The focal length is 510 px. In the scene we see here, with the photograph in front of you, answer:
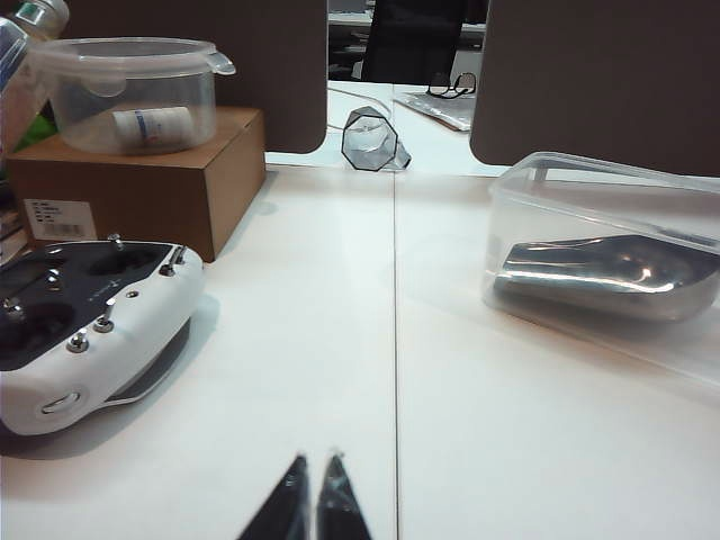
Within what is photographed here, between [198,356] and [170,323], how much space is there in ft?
0.14

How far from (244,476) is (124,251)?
0.19m

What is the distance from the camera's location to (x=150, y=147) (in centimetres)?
46.5

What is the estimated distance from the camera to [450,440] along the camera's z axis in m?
0.31

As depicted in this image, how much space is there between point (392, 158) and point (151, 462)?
1.786 ft

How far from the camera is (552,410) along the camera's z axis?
0.34 metres

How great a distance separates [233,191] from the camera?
20.89 inches

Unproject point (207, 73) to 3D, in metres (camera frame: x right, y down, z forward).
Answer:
(-0.151, -0.185, 0.480)

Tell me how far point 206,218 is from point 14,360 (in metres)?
0.22

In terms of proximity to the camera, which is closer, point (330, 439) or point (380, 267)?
point (330, 439)

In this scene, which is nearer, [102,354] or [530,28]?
[102,354]

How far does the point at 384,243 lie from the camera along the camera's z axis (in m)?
0.54

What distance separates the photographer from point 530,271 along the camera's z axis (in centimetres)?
42.4

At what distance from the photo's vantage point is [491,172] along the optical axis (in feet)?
2.49

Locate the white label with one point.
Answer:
[54,217]

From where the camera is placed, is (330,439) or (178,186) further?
(178,186)

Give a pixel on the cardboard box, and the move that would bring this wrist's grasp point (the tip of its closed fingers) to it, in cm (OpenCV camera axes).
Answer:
[146, 179], offset (-18.5, -11.8, 35.2)

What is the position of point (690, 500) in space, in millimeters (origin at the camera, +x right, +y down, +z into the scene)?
(175, 125, 279)

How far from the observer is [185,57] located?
447 millimetres
